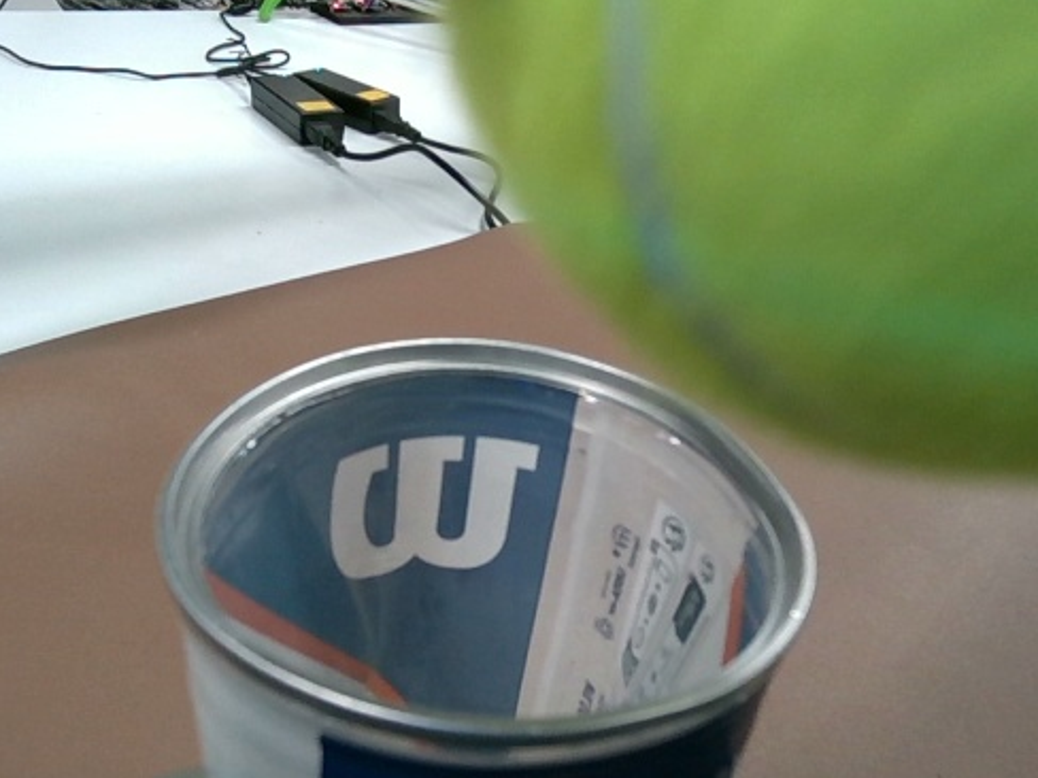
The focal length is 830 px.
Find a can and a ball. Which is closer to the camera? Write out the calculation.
Can: at (486, 632), depth ≈ 14.8 cm
Ball: at (868, 164), depth ≈ 10.0 cm
Comparison: 10.0 < 14.8
Closer to the camera: ball
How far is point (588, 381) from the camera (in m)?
0.127
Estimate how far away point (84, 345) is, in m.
0.441
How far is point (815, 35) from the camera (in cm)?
9.5
